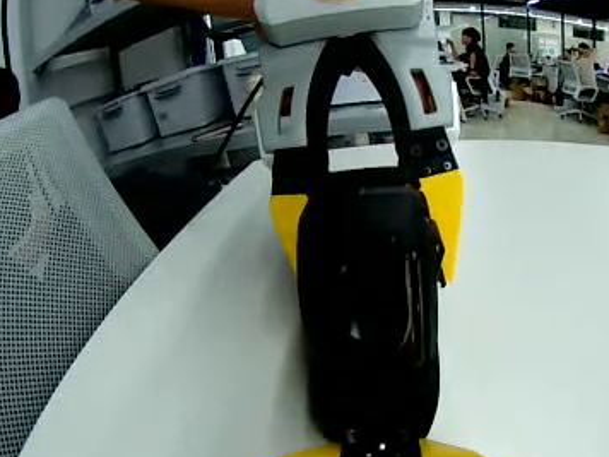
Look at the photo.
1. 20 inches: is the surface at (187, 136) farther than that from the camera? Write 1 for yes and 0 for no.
1
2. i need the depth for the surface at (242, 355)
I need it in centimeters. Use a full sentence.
Relative to the camera, the surface at (242, 355) sits at a depth of 17.8 centimeters.
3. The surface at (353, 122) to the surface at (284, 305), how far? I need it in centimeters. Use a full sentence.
As the crow flies, the surface at (353, 122) to the surface at (284, 305) is 80.7 centimeters.
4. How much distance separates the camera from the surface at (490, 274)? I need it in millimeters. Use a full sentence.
From the viewpoint of this photo, the surface at (490, 274) is 194 millimeters away.
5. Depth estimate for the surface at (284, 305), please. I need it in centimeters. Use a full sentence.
Seen from the camera, the surface at (284, 305) lies at a depth of 20.9 centimeters.
